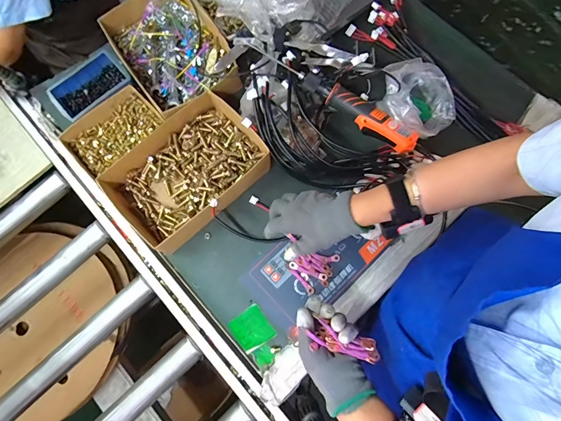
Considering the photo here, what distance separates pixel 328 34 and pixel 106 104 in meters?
0.46

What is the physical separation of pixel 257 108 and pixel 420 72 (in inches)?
12.24

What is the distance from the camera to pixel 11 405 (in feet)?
1.88

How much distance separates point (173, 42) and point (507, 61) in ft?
3.39

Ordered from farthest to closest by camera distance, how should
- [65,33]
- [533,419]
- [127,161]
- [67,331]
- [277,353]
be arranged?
[65,33]
[67,331]
[127,161]
[277,353]
[533,419]

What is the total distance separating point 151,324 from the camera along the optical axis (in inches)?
41.91

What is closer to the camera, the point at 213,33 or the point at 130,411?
the point at 130,411

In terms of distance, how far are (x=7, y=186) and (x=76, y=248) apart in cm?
19.6

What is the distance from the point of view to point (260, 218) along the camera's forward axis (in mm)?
595

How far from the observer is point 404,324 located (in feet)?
1.43

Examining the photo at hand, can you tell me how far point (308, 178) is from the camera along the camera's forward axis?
0.60 meters

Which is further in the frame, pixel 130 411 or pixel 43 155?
pixel 43 155

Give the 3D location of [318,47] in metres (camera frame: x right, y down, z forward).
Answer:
(0.072, -0.307, 0.610)

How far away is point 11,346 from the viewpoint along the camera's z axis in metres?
0.73

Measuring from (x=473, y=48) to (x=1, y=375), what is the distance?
1212 millimetres

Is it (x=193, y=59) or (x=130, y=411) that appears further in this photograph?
(x=193, y=59)

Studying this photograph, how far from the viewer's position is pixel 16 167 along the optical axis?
0.66 m

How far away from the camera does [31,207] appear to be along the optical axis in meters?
0.67

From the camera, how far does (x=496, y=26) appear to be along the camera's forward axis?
1.04 m

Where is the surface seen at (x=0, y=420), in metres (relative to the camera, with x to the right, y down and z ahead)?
(-0.492, 0.369, 0.570)

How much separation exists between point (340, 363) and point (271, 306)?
0.17 meters

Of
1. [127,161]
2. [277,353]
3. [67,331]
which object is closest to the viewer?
[277,353]

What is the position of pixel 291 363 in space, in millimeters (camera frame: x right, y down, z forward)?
(18, 254, 538)
